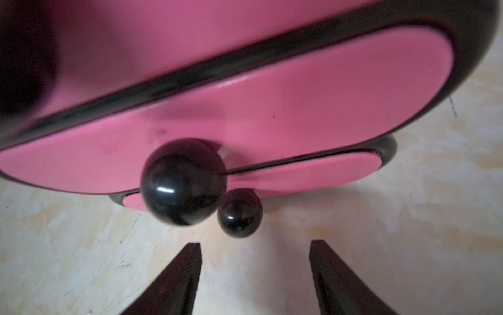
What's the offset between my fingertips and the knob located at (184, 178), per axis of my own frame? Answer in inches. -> left 0.9, then up 2.2, then back 0.5
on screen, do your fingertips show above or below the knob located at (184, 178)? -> below
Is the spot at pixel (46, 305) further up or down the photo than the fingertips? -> down
